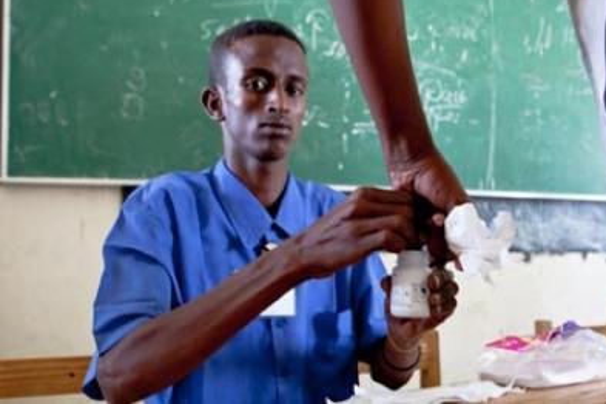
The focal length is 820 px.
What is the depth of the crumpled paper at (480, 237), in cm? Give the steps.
Edges: (505, 210), (484, 280)
Real size ≈ 7.5 cm
Size in the image = sqrt((505 - 484)^2 + (280 - 210)^2) = 73 px
Depth = focal length * real size / size in the image = 820 * 7.5 / 73 = 84.2 cm
